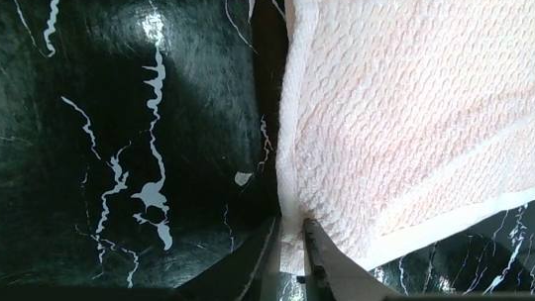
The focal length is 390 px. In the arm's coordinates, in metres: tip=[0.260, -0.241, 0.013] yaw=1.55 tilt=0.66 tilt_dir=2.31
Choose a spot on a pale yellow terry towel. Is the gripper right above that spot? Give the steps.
Pale yellow terry towel: at (445, 98)
Where the gripper would land: (287, 229)
Gap right in the image: about 0.073 m
Gap up in the image: about 0.045 m
Image right, in the arm's axes = (cos(yaw), sin(yaw)) = (cos(1.55), sin(1.55)) = (0.021, 1.000)
Image up, in the arm's axes = (-sin(yaw), cos(yaw)) = (-1.000, 0.021)
Move = gap right * image right + gap up * image up = 0.073 * (0.021, 1.000) + 0.045 * (-1.000, 0.021) = (-0.043, 0.074) m
Target = tip + move = (0.260, -0.241) + (-0.043, 0.074) = (0.217, -0.167) m
Distance to move = sqrt((-0.043)^2 + 0.074^2) = 0.086 m
Lined up (within 0.02 m)? 0.086 >= 0.02, so no
